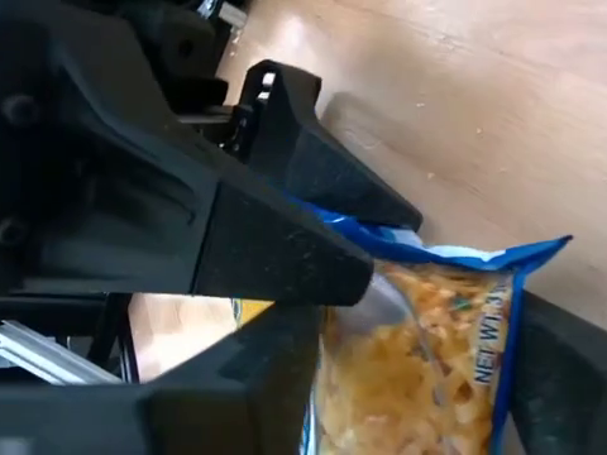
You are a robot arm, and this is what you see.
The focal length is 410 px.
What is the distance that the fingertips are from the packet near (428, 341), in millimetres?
roughly 19 millimetres
